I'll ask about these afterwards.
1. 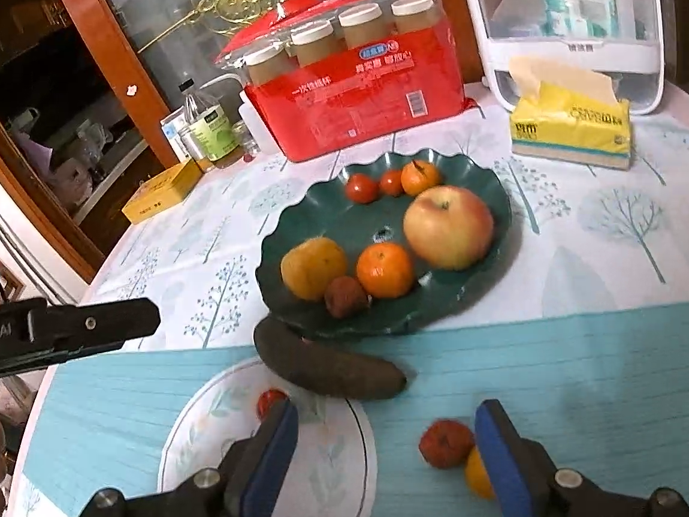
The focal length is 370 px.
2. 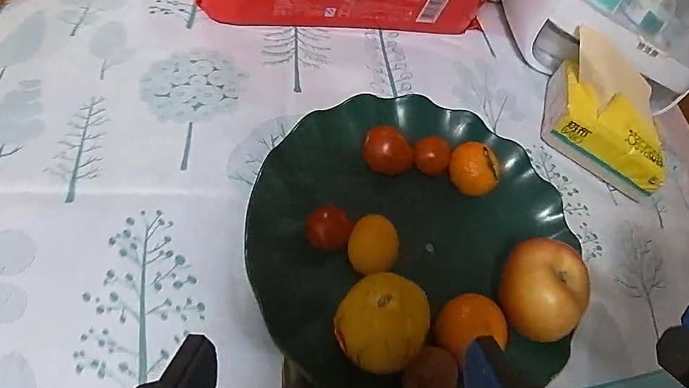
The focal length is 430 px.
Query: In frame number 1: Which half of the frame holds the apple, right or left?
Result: right
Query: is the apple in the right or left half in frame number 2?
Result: right
